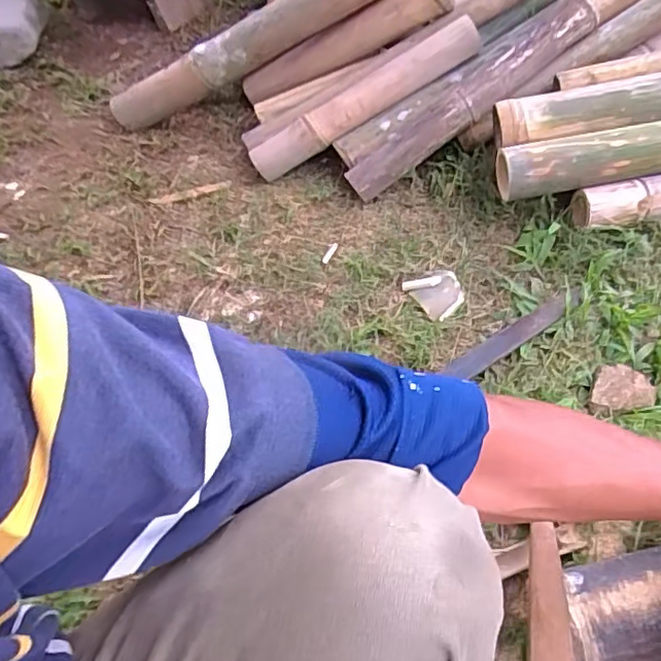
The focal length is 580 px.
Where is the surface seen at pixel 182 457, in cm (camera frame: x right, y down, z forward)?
(-5.3, 4.9, 23.6)

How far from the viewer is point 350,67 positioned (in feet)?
3.362

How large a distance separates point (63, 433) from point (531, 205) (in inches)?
30.59

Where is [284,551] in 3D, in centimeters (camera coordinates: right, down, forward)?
(-1.4, 8.3, 22.2)

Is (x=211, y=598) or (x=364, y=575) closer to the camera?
(x=364, y=575)

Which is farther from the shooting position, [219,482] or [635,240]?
[635,240]

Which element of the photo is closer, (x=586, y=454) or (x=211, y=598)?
(x=211, y=598)

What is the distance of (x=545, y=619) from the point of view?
41.8 centimetres

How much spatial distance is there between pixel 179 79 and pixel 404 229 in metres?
0.475

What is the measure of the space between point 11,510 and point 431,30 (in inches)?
37.72

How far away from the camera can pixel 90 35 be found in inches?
56.42

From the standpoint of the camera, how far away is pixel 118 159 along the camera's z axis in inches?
43.37

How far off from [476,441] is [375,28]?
0.888 metres

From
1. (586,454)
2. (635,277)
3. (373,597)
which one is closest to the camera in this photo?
(373,597)

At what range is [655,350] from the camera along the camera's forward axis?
0.683 m

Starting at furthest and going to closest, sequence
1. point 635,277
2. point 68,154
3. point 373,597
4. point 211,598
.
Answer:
point 68,154 > point 635,277 > point 211,598 > point 373,597

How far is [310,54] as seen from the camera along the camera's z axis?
109.4 cm

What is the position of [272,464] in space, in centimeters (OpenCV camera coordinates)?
(-2.1, 5.7, 25.4)

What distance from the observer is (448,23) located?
93.9 cm

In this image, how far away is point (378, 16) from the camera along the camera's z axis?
3.189 ft

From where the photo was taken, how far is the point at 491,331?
0.777 meters

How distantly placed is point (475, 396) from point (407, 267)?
0.544 m

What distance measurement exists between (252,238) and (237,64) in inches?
12.11
